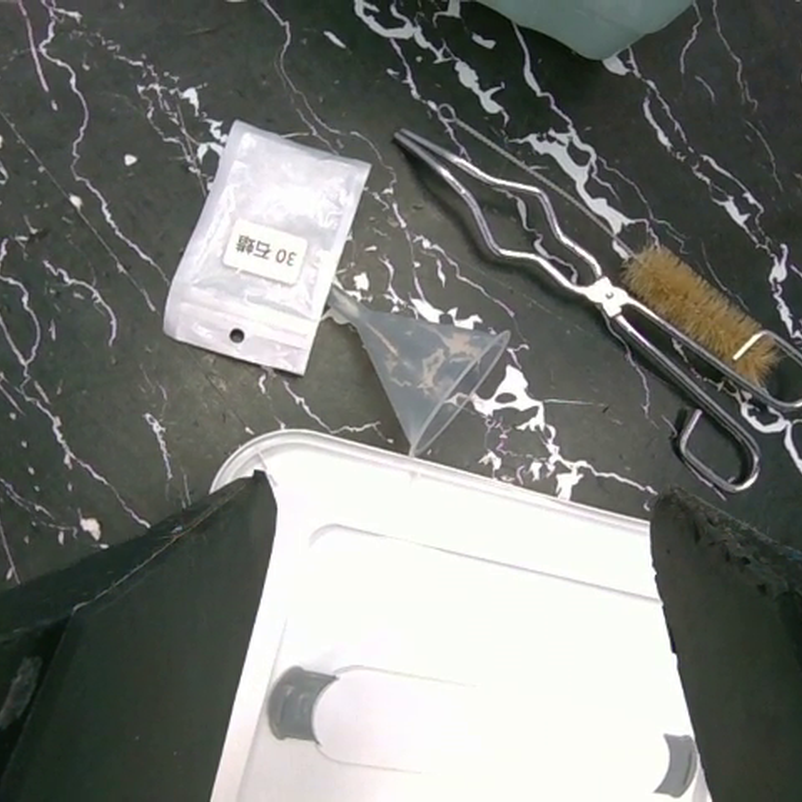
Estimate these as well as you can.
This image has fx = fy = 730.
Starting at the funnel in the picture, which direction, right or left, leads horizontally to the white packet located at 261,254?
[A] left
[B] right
[A] left

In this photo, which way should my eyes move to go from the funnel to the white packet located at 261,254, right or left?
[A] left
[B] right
[A] left

